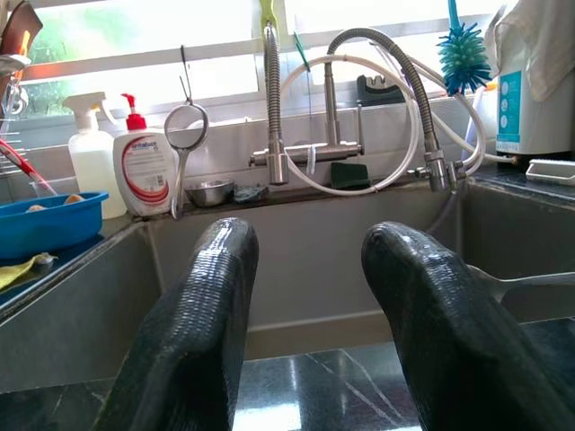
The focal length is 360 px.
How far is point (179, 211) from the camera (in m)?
0.57
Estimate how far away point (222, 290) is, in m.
0.07
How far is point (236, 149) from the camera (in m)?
0.62
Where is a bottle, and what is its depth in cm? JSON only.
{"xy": [91, 147], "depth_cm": 56.2}
